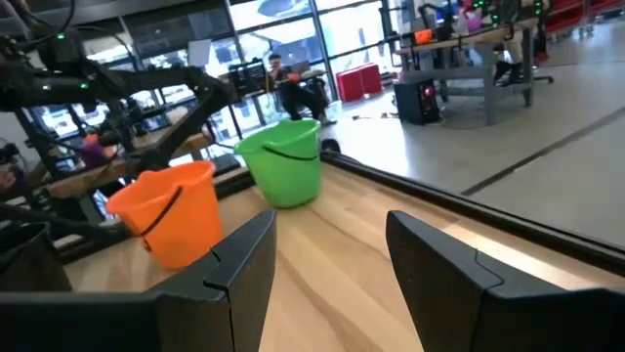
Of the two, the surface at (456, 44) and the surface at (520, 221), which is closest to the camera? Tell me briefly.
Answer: Closer: the surface at (520, 221)
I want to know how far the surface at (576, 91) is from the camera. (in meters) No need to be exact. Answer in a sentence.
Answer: I'd say 3.4 meters.
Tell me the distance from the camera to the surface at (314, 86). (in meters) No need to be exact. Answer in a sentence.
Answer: It's about 4.7 meters away.
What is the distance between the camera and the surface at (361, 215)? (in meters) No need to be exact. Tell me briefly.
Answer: Roughly 0.5 meters.
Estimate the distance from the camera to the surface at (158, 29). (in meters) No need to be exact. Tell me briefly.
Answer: Roughly 4.4 meters from the viewpoint.
